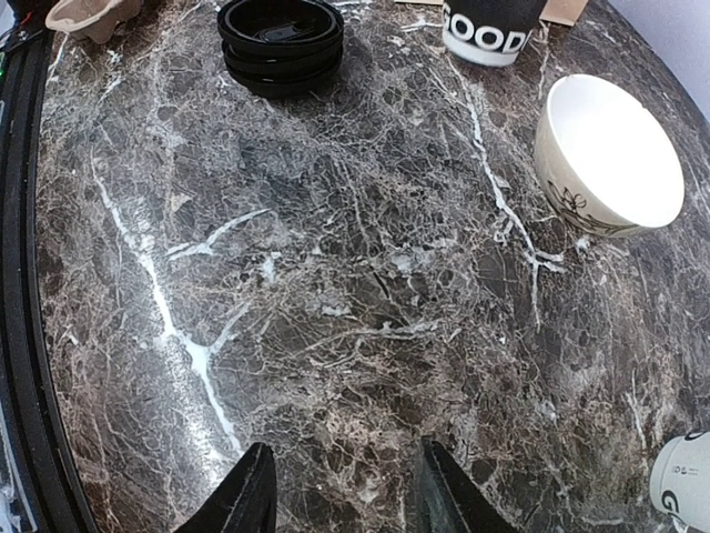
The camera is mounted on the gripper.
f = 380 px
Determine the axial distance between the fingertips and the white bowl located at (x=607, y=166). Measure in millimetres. 185 millimetres
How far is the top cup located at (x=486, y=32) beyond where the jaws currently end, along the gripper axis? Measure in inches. 8.8 inches
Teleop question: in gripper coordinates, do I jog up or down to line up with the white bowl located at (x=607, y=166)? Up
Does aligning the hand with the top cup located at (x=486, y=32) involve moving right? Yes
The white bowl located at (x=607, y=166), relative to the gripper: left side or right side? Right
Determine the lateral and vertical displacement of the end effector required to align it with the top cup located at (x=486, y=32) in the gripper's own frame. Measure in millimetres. Right 104 millimetres, up 144 millimetres
